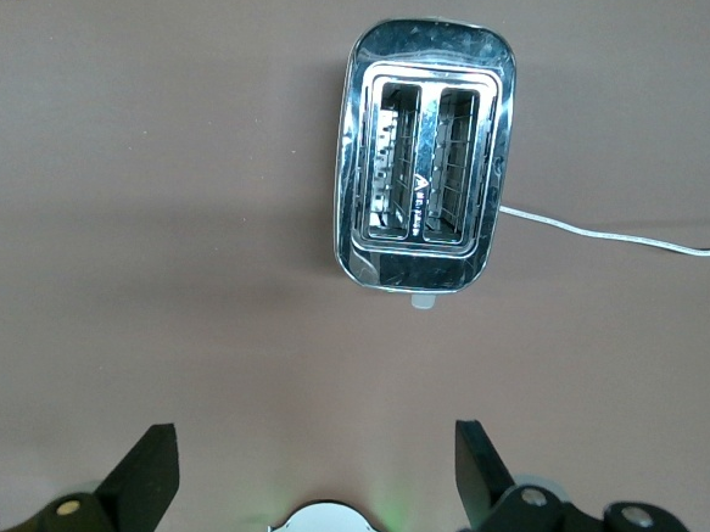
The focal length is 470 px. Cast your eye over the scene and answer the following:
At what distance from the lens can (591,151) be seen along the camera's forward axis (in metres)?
0.603

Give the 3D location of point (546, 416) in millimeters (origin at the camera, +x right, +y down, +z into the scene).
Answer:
(281, 222, 698)

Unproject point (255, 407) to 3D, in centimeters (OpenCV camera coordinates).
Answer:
(-14.7, 20.7, 69.2)

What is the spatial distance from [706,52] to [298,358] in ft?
2.136

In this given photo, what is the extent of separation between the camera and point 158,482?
5.34 inches

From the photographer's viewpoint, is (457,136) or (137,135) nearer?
(457,136)

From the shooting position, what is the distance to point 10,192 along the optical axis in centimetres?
60.4

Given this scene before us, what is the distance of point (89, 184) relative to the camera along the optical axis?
603 millimetres

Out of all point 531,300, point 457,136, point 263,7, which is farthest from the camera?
point 531,300

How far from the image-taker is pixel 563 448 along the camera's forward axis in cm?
71.2

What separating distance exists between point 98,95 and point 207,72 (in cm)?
14.1

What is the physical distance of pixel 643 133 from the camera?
0.598m

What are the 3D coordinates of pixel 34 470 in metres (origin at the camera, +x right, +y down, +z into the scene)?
(-0.494, 0.316, 0.717)

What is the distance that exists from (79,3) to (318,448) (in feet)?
2.203

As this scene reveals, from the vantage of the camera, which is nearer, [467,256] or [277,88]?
[467,256]

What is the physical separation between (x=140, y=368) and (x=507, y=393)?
53.2 cm

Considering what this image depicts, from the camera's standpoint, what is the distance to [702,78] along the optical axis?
22.89 inches

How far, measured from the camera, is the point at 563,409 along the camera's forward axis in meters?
0.695

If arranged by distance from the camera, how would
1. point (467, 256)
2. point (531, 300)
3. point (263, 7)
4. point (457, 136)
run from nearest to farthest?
1. point (467, 256)
2. point (457, 136)
3. point (263, 7)
4. point (531, 300)

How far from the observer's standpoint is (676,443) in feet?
2.331

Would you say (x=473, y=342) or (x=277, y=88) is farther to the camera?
(x=473, y=342)

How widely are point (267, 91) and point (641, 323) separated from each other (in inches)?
23.45

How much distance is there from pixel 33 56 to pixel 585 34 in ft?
2.218
